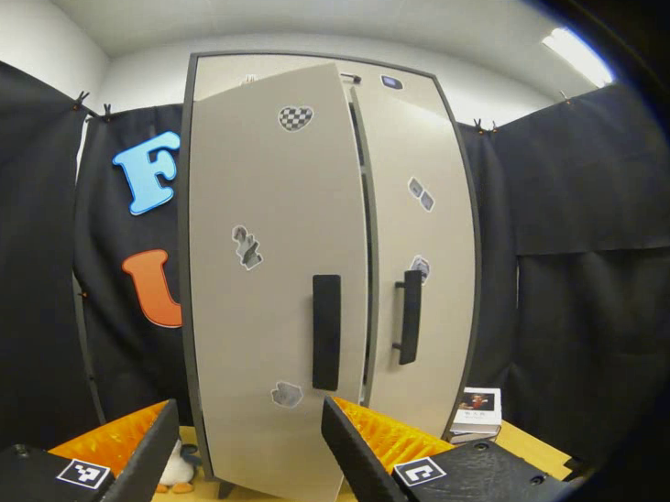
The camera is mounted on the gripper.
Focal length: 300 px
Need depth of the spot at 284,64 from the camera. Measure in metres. Its depth is about 0.435 metres.
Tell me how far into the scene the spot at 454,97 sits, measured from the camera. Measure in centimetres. Looks like 137.0 centimetres.
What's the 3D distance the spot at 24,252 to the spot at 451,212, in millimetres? Somewhere around 969 millimetres.
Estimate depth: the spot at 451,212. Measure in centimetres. Looks like 43.3 centimetres.
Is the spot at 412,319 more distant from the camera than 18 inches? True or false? False
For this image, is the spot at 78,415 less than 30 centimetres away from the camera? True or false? False
